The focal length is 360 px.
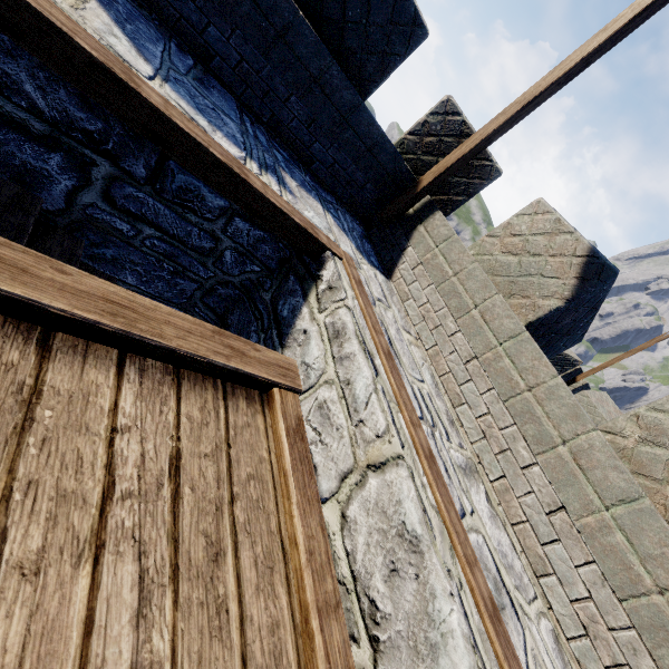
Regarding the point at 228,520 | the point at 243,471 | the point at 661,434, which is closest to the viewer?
the point at 228,520

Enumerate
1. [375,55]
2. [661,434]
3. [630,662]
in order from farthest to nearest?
[375,55]
[661,434]
[630,662]

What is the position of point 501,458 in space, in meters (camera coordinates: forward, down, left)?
(3.23, 1.13, -1.52)

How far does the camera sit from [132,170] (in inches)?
109

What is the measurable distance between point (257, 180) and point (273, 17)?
1841mm

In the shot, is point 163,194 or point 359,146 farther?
point 359,146

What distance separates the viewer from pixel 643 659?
7.55 ft

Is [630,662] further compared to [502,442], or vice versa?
[502,442]

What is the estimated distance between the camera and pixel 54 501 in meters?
0.80

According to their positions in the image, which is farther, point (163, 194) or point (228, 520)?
point (163, 194)

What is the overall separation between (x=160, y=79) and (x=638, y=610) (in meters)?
4.94

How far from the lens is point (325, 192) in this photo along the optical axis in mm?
4755

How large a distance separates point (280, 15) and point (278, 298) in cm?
266

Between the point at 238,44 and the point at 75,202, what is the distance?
2184 mm

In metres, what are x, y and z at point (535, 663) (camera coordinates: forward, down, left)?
(2.07, 1.92, -1.18)

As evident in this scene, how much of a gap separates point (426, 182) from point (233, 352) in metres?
4.11

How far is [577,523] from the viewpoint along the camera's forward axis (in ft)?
8.98

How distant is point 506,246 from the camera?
4.20m

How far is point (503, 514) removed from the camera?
3070 mm

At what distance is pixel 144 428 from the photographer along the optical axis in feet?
3.44

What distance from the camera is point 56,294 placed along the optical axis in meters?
0.97

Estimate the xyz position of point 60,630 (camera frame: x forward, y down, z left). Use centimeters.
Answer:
(70, 57, 53)

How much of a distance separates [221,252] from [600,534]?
397 cm
